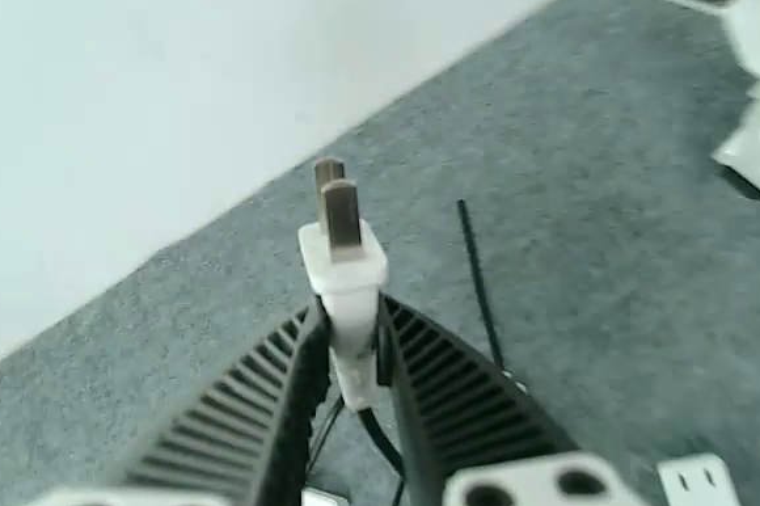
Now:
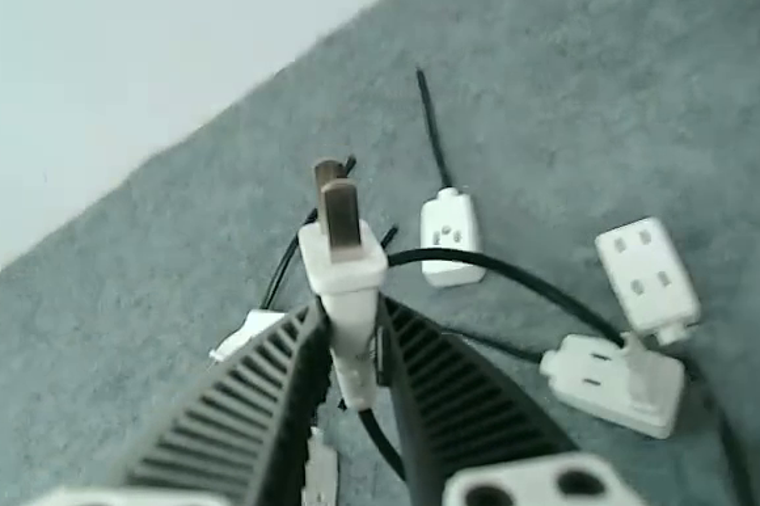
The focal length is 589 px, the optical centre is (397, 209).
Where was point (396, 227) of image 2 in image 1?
hidden
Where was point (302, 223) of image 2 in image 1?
hidden
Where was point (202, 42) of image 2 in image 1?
[224, 151]
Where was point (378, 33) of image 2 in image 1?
[409, 145]
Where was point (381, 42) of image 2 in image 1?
[414, 159]
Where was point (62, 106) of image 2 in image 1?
[69, 220]
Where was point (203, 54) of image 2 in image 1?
[224, 161]
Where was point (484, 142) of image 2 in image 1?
[531, 318]
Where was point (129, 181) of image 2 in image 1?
[134, 279]
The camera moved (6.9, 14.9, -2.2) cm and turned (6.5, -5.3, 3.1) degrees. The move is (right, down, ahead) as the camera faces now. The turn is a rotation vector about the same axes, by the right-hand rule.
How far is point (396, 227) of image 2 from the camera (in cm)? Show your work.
Same point in image 1: hidden, so can't triangulate
Depth ~ 36.8 cm
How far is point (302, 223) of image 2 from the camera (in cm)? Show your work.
Same point in image 1: hidden, so can't triangulate
Depth ~ 40.3 cm
